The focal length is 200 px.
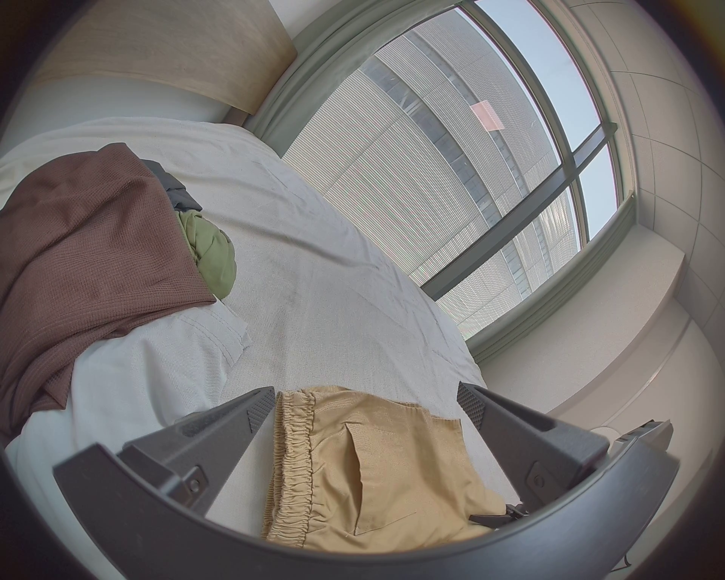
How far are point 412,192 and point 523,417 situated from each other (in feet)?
4.166

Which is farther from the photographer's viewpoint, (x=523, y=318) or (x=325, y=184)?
(x=523, y=318)

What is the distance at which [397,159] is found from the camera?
0.998 m

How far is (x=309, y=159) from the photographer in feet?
3.066

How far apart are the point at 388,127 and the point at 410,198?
0.443m

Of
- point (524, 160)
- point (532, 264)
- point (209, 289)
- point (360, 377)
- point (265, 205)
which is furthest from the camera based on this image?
point (532, 264)

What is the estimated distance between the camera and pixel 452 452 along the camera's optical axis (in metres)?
0.331

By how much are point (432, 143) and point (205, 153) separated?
3.753 feet

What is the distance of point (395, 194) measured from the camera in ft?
3.635

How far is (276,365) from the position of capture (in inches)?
8.58

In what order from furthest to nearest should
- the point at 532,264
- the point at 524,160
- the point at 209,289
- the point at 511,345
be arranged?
1. the point at 511,345
2. the point at 532,264
3. the point at 524,160
4. the point at 209,289

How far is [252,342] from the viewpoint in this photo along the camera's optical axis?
213 mm

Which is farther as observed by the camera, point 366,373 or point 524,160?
point 524,160

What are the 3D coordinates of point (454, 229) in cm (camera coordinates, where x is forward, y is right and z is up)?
(126.6, 64.5, 43.4)

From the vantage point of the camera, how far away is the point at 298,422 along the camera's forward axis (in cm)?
15.3

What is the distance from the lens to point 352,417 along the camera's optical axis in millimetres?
212

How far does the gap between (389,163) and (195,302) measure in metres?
1.182

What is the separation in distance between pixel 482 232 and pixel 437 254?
0.398 m

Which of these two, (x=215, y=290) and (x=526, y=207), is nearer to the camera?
(x=215, y=290)

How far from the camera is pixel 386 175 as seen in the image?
3.426 feet

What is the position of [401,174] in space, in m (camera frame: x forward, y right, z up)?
(1.047, 0.233, 0.689)

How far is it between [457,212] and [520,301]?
3.595 feet

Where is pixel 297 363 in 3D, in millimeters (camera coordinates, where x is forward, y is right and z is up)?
(243, -86, -96)
